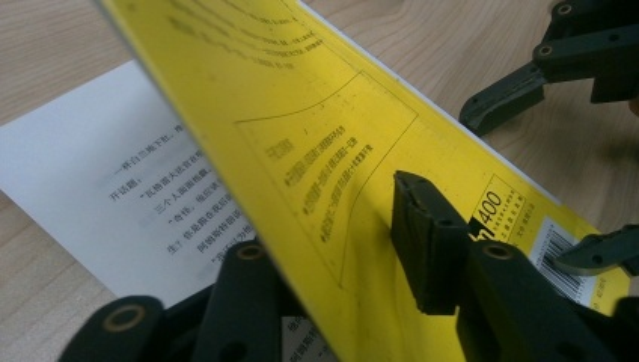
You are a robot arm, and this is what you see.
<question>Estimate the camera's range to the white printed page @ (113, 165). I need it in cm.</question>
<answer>Around 12.5 centimetres.</answer>
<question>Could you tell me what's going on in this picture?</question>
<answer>Black gripper fingers are at a yellow book cover with a barcode, lifted above a white page of printed Chinese text on a wood-grain surface.</answer>
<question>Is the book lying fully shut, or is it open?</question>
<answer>It is open, with a printed page showing beneath the raised cover.</answer>
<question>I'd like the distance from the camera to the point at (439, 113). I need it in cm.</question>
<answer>Around 17.2 centimetres.</answer>
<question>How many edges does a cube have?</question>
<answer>A cube has twelve edges.</answer>
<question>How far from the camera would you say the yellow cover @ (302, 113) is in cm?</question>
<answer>Around 12.0 centimetres.</answer>
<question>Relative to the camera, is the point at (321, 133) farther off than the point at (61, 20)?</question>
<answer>No.</answer>
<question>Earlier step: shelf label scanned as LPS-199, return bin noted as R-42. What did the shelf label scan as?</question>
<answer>LPS-199</answer>
